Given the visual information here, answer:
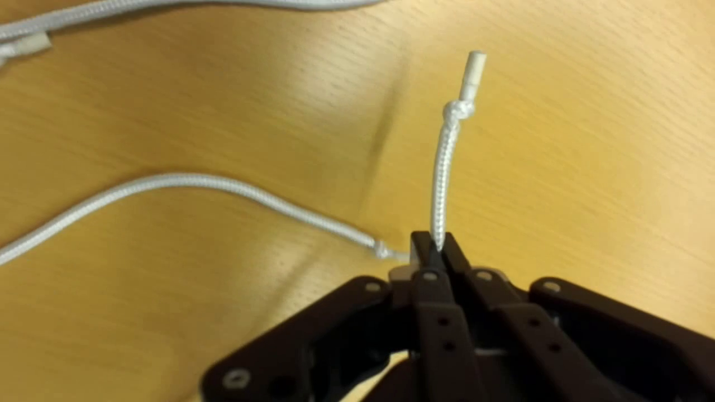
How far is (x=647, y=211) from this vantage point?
286 mm

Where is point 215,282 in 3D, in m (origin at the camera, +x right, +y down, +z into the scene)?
(-0.081, 0.044, 0.229)

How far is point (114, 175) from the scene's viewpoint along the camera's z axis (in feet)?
0.68

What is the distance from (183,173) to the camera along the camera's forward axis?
0.21 meters

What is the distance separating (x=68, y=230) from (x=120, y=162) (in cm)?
4.4

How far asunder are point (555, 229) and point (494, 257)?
1.83 inches

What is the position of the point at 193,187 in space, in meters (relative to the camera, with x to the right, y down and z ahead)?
(-0.087, -0.008, 0.215)

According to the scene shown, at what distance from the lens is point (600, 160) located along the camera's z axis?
0.878 feet

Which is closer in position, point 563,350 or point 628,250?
point 563,350

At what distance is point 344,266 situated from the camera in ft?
0.80

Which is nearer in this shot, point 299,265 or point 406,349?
point 406,349

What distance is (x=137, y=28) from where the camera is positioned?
0.637 ft

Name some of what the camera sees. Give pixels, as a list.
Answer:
- white rope (442, 178)

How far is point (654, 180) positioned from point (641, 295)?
0.284 ft

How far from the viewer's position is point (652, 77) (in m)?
0.26

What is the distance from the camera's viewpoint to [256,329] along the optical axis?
0.24m

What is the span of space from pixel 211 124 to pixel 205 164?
0.070 feet

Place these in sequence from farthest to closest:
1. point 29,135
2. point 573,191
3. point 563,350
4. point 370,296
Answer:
point 573,191, point 29,135, point 370,296, point 563,350
